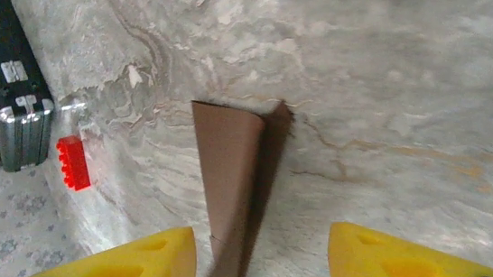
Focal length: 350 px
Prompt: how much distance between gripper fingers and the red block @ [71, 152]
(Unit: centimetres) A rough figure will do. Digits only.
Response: 41

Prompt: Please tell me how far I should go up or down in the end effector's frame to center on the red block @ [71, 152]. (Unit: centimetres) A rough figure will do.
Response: 16 down

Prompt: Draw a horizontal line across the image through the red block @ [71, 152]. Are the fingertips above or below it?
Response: below

